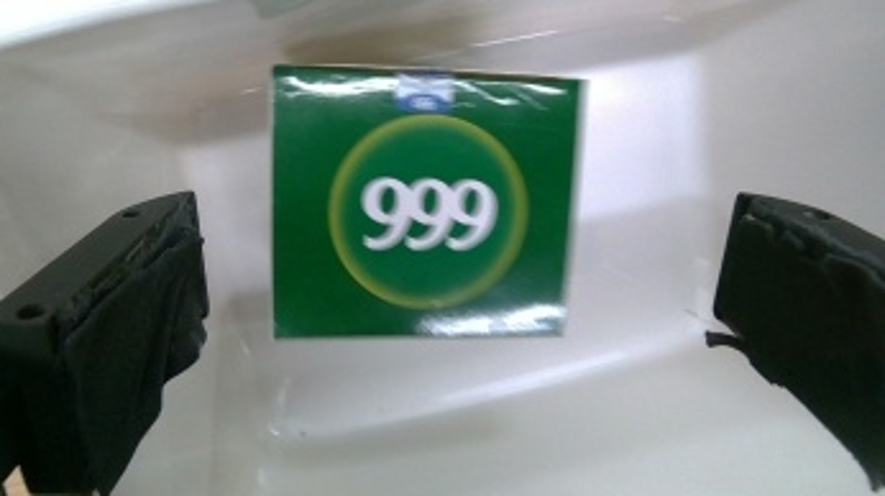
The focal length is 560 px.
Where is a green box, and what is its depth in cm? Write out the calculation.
Position in the image: (425, 154)
Endpoints: (274, 201), (571, 201)
Apparent size = 571 - 274 = 297 px
Physical size ~ 8.6 cm
Depth = focal length * physical size / apparent size = 560 * 8.6 / 297 = 16.2 cm
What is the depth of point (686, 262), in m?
0.26
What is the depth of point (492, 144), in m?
0.16
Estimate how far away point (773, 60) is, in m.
0.22
